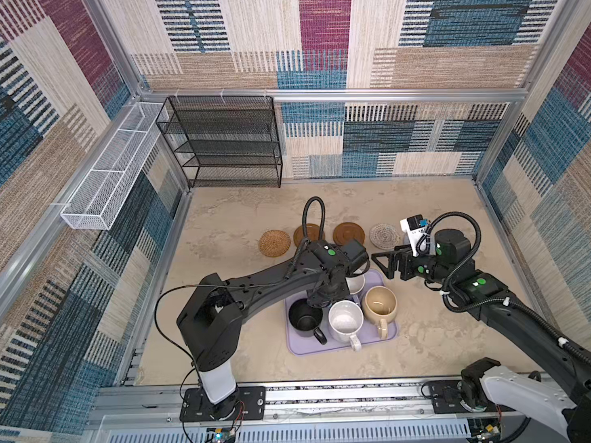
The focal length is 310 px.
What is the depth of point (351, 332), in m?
0.765
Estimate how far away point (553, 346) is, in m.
0.464
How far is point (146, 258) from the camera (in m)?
0.990
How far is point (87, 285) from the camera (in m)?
0.745
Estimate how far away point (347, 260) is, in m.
0.653
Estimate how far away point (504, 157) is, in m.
1.108
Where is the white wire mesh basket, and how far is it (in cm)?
(103, 190), 73.8 cm
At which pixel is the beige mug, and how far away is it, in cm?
(379, 303), 89.3 cm
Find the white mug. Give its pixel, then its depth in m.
(345, 318), 0.866 m
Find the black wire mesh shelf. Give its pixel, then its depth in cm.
(215, 139), 111.1 cm
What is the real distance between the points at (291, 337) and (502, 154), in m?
0.962
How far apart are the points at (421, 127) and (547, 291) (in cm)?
65.1
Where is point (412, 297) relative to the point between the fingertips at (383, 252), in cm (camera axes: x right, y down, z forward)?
11.0, 15.1, 12.3
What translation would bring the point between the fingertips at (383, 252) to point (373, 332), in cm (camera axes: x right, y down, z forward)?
-2.0, 22.2, 3.6
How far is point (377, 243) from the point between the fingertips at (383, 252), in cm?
23.4
